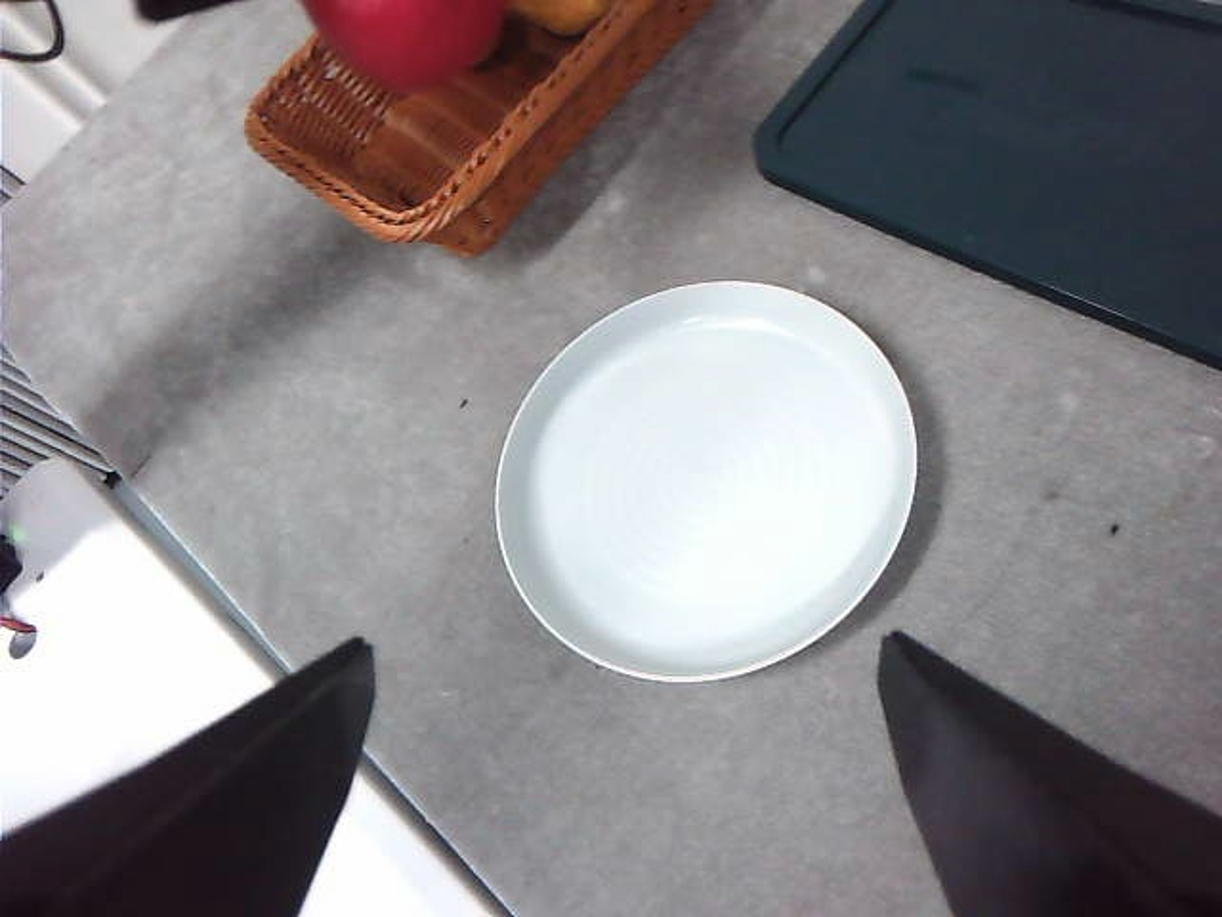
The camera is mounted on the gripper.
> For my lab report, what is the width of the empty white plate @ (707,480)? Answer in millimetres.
185 millimetres
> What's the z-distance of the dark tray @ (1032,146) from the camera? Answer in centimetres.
39.5 centimetres
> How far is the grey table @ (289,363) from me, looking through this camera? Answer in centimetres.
50.8 centimetres
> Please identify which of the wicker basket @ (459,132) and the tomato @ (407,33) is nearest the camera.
the tomato
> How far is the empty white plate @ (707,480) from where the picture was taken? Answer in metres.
0.383 metres
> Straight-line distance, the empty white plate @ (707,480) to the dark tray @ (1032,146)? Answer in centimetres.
21.3 centimetres
